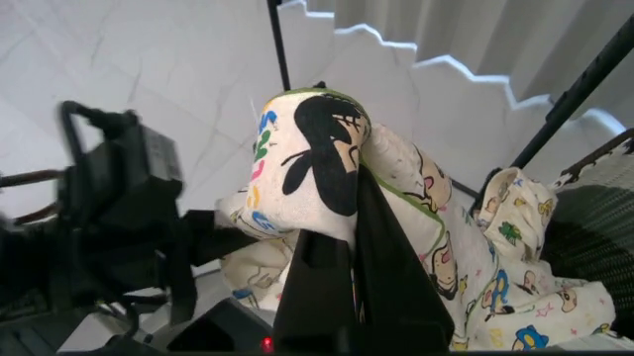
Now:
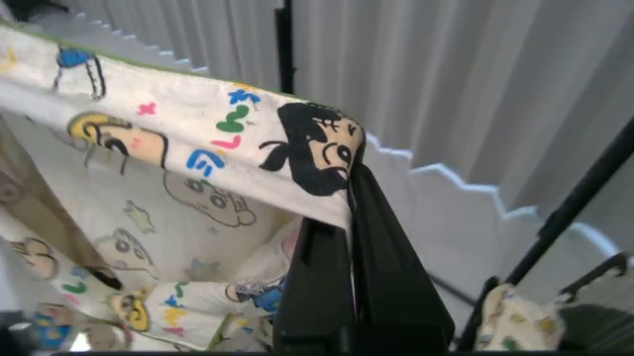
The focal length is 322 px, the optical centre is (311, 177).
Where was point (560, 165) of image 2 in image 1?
[581, 44]
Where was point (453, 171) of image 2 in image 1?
[461, 63]
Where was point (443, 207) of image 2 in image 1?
[449, 102]
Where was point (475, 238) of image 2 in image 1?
[481, 132]
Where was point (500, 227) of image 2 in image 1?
[509, 119]
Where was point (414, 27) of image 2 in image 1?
out of view
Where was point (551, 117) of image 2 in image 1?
out of view
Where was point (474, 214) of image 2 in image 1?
[481, 107]
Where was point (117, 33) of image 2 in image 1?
out of view
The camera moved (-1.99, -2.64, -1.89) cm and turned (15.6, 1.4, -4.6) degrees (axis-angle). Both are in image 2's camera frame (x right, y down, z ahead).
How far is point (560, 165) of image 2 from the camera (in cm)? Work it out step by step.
Same point in image 1: (581, 44)
Lens distortion: too large to triangulate
Estimated depth ≈ 107.7 cm
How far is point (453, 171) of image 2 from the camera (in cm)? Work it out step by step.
Same point in image 1: (461, 63)
Lens distortion: small
With the camera's turn undone = (461, 63) rotated by (-15.6, -1.4, 4.6) degrees = (449, 167)
Parallax in x = 449 - 453 = -4 px, too small to triangulate
Estimated depth ≈ 138.5 cm
